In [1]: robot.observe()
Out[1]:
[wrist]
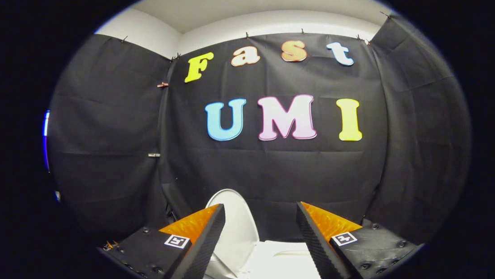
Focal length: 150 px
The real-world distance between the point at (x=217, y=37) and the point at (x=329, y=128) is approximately 157 cm.
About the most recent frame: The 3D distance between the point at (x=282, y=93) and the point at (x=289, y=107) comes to 13 cm.
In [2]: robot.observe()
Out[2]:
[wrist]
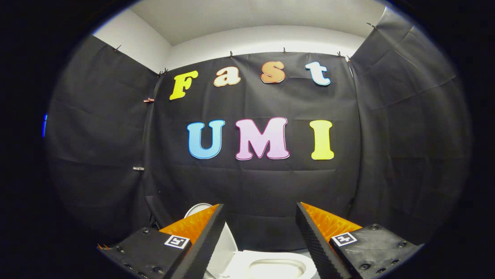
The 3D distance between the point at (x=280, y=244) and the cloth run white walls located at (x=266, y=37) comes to 242 cm.
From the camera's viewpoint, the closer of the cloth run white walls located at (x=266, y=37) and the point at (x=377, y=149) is the point at (x=377, y=149).
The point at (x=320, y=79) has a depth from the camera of 108 cm.
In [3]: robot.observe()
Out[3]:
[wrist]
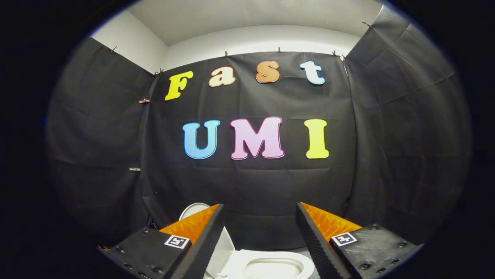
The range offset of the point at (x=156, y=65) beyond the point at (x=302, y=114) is 43 cm.
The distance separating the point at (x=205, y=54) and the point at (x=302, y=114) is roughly 137 cm.
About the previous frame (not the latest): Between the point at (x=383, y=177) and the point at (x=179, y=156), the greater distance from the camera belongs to the point at (x=179, y=156).
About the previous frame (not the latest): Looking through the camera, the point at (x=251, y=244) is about 87 cm away.
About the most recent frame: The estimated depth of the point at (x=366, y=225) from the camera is 59 cm.
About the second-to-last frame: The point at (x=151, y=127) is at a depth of 118 cm.
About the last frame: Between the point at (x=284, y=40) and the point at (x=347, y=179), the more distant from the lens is the point at (x=284, y=40).
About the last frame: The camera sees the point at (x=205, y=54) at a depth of 141 cm.
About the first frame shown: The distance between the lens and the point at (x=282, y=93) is 92 cm.
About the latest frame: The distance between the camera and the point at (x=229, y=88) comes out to 115 cm.
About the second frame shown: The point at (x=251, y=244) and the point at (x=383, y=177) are 111 cm apart.
